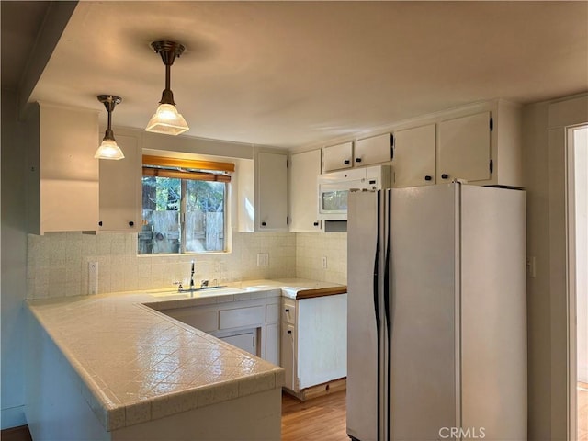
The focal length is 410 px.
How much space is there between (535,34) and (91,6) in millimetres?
1633

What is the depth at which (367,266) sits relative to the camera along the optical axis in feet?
8.71

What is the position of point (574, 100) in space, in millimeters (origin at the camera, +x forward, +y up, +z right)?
(2371, 686, 1605)

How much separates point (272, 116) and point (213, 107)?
43cm

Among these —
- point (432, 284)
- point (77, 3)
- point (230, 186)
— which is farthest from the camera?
point (230, 186)

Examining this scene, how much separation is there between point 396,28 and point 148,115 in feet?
6.18

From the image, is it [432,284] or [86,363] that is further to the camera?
[432,284]

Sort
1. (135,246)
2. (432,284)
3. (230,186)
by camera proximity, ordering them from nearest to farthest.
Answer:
(432,284), (135,246), (230,186)

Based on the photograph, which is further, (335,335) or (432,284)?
(335,335)

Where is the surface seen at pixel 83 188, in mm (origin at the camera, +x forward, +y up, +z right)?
(2660, 203, -1353)

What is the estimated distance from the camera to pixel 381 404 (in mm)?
2551

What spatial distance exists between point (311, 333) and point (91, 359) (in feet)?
7.38

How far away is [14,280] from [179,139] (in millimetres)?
1618

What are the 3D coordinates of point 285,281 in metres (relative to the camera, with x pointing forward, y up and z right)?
(4.18, -0.62, -0.09)

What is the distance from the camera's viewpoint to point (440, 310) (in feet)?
7.32

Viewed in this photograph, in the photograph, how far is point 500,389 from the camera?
236 cm

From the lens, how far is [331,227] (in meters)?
3.69

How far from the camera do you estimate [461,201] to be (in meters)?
2.21

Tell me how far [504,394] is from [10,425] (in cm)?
321

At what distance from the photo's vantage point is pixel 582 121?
2328mm

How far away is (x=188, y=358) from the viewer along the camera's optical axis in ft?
5.16

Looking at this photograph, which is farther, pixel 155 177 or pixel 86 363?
pixel 155 177

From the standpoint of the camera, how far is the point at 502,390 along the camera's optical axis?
237 cm
